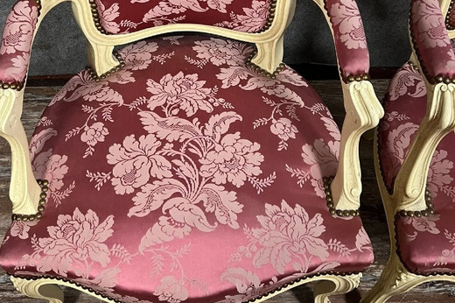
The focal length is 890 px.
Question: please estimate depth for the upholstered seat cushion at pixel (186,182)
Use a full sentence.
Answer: The upholstered seat cushion at pixel (186,182) sits 157 centimeters from the camera.

